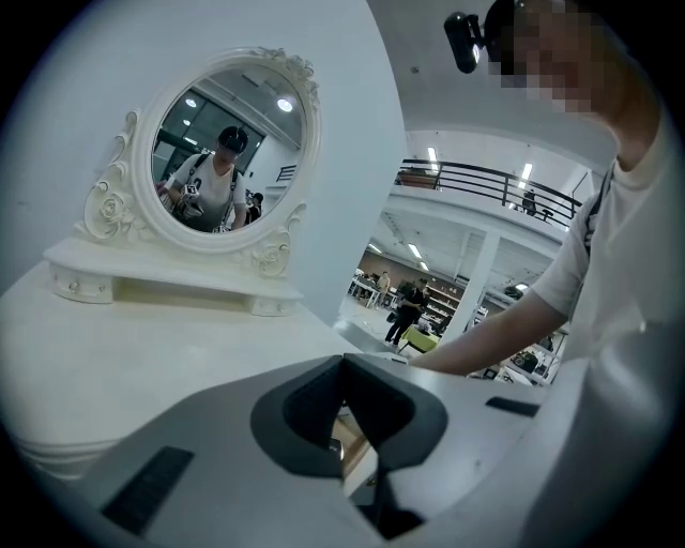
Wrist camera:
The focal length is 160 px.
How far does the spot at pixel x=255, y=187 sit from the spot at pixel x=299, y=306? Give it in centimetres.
Roughly 51.1 centimetres
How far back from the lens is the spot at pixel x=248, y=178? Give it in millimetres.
Roughly 428 millimetres
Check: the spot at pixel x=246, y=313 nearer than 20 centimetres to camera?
Nope
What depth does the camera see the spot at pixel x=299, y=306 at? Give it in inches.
Roughly 28.2 inches
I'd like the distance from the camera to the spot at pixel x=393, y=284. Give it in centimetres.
Roughly 522.1 centimetres
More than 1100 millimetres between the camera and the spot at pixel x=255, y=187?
Nope
